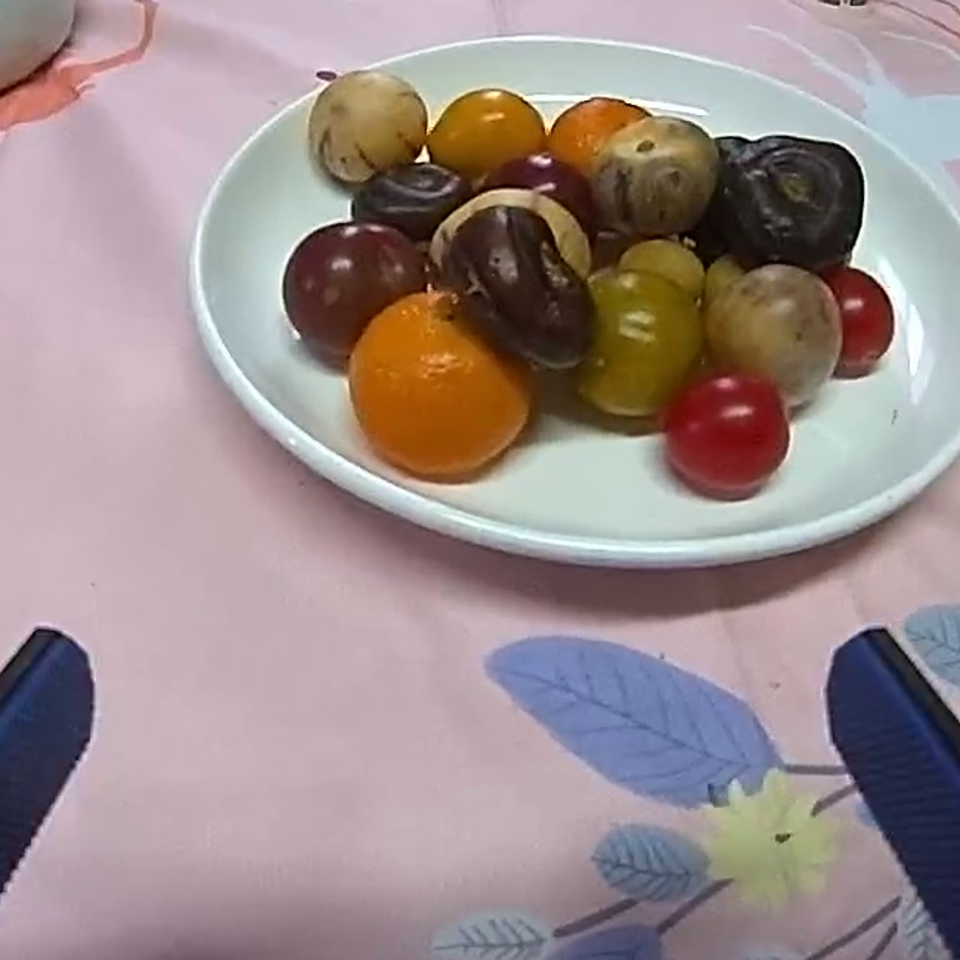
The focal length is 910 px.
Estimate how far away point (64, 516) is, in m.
0.234
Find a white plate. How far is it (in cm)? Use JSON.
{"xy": [916, 458], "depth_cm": 21.5}
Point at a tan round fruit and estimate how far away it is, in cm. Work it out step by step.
Pixel: (365, 126)
Opposite edges: (307, 149), (423, 100)
Size in pixels = √((423 − 307)² + (149 − 100)²) = 126 px
Real size ≈ 4.4 cm
Depth = focal length × real size / size in pixels = 910 × 4.4 / 126 = 31.8 cm
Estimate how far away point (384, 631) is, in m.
0.213
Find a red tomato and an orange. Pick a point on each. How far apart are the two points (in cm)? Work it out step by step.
Red tomato: pixel (727, 436), depth ≈ 22.0 cm
Orange: pixel (439, 392), depth ≈ 21.6 cm
Offset in the image plane ≈ 7.3 cm
Depth offset = 22.0 − 21.6 = 0.4 cm
Distance = √(offset in the image plane² + depth offset²) = √(7.3² + 0.4²) = 7.3 cm
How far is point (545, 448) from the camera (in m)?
0.245
